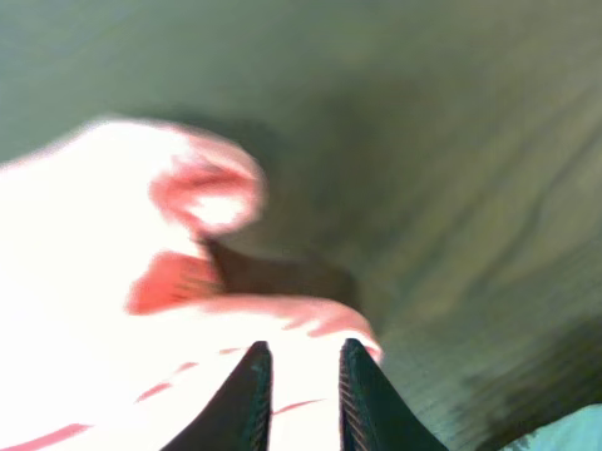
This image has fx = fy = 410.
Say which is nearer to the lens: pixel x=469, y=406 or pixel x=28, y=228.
pixel x=469, y=406
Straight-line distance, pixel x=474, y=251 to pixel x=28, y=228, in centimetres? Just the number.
22.9
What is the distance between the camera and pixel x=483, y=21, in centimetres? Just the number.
19.8
